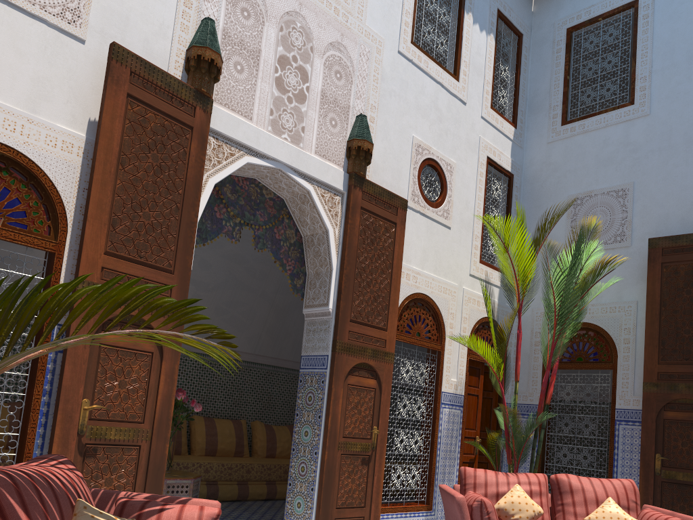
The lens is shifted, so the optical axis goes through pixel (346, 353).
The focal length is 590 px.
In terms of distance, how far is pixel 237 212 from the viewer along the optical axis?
3684 millimetres

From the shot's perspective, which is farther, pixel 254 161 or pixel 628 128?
pixel 628 128

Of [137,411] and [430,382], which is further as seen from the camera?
[430,382]

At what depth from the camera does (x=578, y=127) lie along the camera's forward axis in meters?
5.34

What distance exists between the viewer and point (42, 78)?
2.64 m

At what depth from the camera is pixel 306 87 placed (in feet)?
12.3

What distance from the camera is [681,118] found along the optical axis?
4.73 m

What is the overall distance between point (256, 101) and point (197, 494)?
8.52ft

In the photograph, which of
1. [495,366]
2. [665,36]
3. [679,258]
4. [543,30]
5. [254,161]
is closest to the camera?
[254,161]

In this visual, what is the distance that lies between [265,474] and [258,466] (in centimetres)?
12

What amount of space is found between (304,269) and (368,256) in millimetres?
448

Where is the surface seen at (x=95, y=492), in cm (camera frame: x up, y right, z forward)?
(-51, -92, 218)

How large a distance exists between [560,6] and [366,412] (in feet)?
14.7

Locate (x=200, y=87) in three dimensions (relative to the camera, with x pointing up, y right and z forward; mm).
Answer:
(1398, -765, 3109)

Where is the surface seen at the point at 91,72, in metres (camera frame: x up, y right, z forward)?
(1.33, -1.20, 2.80)

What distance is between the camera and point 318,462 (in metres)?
3.76

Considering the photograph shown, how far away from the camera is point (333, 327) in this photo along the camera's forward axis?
3.86m

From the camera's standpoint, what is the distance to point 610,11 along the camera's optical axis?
5.29 meters

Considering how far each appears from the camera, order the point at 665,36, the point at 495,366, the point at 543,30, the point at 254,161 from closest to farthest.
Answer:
1. the point at 254,161
2. the point at 495,366
3. the point at 665,36
4. the point at 543,30

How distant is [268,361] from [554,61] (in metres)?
4.07

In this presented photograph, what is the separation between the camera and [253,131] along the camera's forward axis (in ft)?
11.3

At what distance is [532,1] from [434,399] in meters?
4.18

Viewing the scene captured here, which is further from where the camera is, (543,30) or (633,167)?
(543,30)
